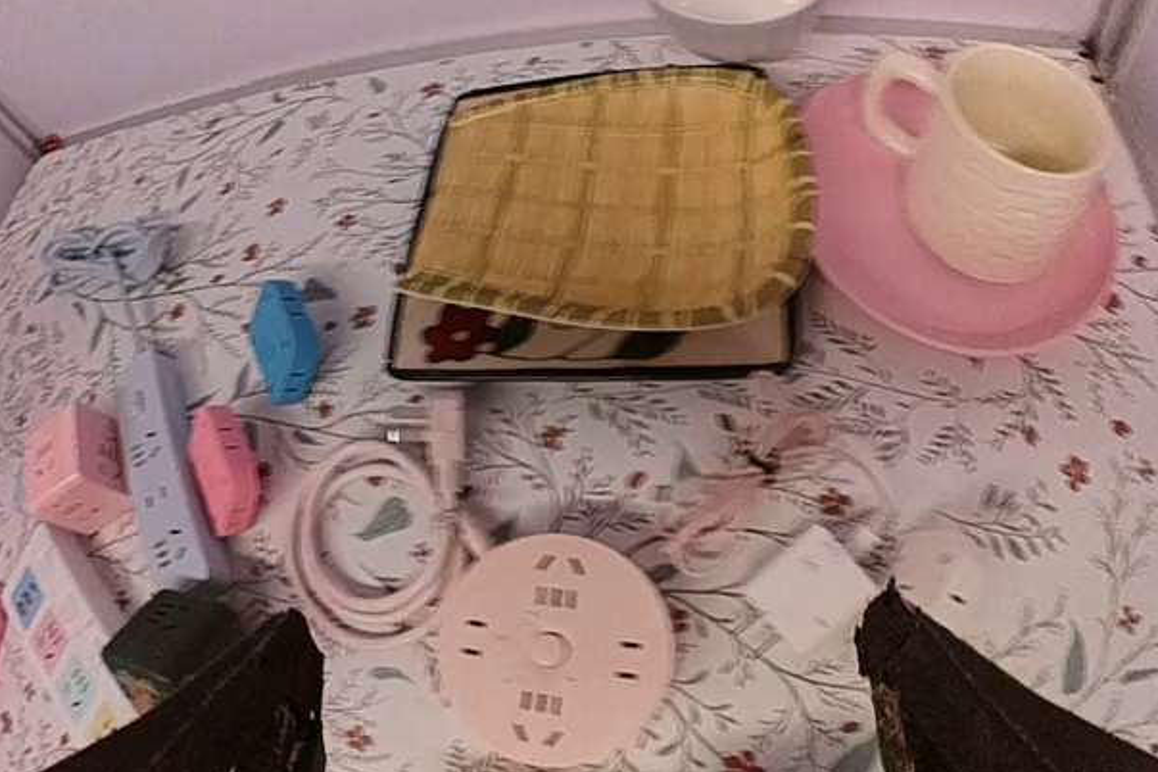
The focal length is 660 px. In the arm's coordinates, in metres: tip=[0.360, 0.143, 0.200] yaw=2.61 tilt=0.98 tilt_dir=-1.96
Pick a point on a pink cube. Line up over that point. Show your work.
Pink cube: at (75, 479)
Spot straight below the gripper: (673, 653)
Error right in the image ~ -0.334 m
Error up in the image ~ 0.069 m
Image right, in the arm's axes = (cos(yaw), sin(yaw)) = (cos(2.61), sin(2.61)) = (-0.862, 0.507)
Image up, in the arm's axes = (-sin(yaw), cos(yaw)) = (-0.507, -0.862)
Move = error right * image right + error up * image up = -0.334 * (-0.862, 0.507) + 0.069 * (-0.507, -0.862) = (0.253, -0.229) m
Goal = tip + move = (0.360, 0.143) + (0.253, -0.229) = (0.613, -0.086) m
Length of the move = sqrt(0.253**2 + (-0.229)**2) = 0.341 m
Already lined up (within 0.02 m)? 0.341 >= 0.02, so no
